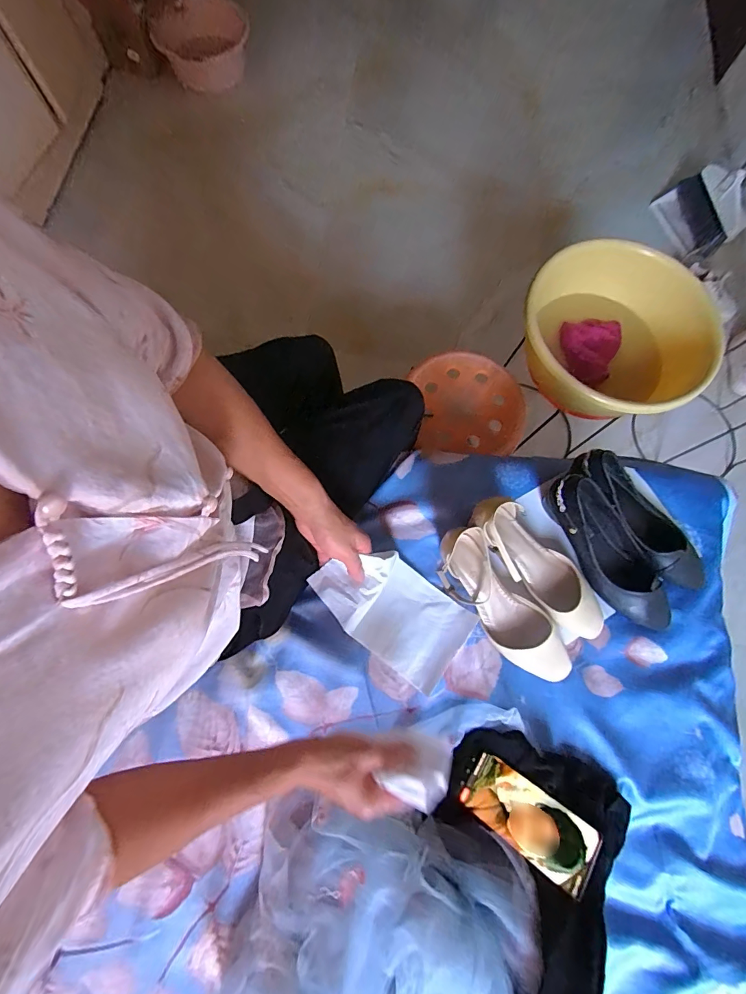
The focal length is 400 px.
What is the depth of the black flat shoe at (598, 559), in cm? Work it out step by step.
Edges: (555, 479), (663, 630)
Physical size parallel to the image plane ≈ 27.5 cm
Size in pixels = √((663 - 555)² + (630 - 479)²) = 186 px
Depth = focal length × physical size / size in pixels = 400 × 27.5 / 186 = 59.1 cm
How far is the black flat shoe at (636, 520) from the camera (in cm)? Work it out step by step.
Edges: (585, 453), (701, 587)
Physical size parallel to the image plane ≈ 26.9 cm
Size in pixels = √((701 - 585)² + (587 - 453)²) = 177 px
Depth = focal length × physical size / size in pixels = 400 × 26.9 / 177 = 60.8 cm
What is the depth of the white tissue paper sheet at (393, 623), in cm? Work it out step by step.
Edges: (329, 561), (453, 659)
Physical size parallel to the image plane ≈ 22.1 cm
Size in pixels = √((453 - 329)² + (659 - 561)²) = 158 px
Depth = focal length × physical size / size in pixels = 400 × 22.1 / 158 = 55.9 cm
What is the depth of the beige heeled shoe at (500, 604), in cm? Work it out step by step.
Edges: (447, 536), (560, 681)
Physical size parallel to the image plane ≈ 25.5 cm
Size in pixels = √((560 - 447)² + (681 - 536)²) = 184 px
Depth = focal length × physical size / size in pixels = 400 × 25.5 / 184 = 55.4 cm
